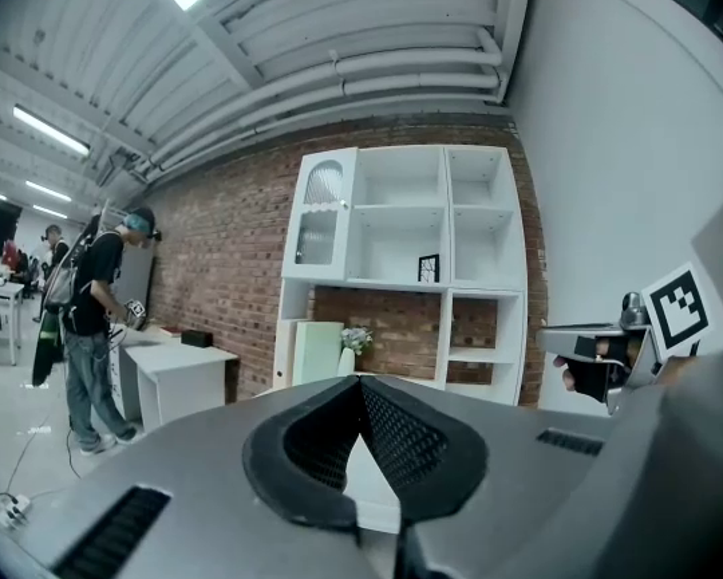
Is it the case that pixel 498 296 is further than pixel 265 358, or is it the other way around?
pixel 265 358

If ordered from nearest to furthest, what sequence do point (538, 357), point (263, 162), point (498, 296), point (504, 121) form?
point (498, 296)
point (538, 357)
point (504, 121)
point (263, 162)

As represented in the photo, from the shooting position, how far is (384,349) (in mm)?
1043

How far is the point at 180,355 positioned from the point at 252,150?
5.697 feet

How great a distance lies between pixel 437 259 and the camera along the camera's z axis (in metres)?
0.89

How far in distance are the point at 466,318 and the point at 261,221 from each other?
1.44m

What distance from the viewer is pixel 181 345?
1.14m

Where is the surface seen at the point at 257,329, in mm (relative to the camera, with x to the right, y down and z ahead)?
(-680, 266, 1241)

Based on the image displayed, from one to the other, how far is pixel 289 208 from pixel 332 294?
0.68m

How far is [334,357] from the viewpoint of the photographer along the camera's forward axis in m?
0.94

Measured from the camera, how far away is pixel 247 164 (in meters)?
1.45

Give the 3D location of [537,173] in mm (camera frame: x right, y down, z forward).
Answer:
(1045, -665, 862)

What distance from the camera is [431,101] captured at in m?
1.09

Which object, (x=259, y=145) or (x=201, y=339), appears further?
(x=259, y=145)

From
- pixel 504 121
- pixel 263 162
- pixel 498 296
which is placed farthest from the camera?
pixel 263 162

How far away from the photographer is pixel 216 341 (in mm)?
1322

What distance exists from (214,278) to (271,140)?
1.27 meters

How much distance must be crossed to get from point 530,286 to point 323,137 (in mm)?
1693

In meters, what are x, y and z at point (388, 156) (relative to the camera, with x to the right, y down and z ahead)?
(0.135, -0.645, 0.862)

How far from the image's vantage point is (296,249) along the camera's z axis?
857 mm

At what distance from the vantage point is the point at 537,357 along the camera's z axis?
862 mm

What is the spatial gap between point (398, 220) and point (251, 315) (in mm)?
1104

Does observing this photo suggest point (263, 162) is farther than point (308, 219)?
Yes
